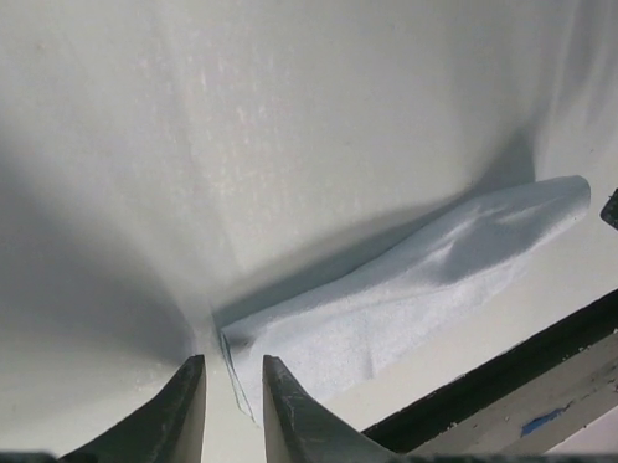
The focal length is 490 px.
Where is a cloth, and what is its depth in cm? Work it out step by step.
Position in the image: (339, 332)
Opposite edges: (234, 385), (588, 201)
Size in the image = sqrt((588 - 234)^2 + (385 - 201)^2) = 399 px
Real size: about 14.4 cm
Depth = focal length * real size / size in the image = 490 * 14.4 / 399 = 17.7 cm
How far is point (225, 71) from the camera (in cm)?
10.9
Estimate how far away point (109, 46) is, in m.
0.096
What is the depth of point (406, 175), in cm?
15.1
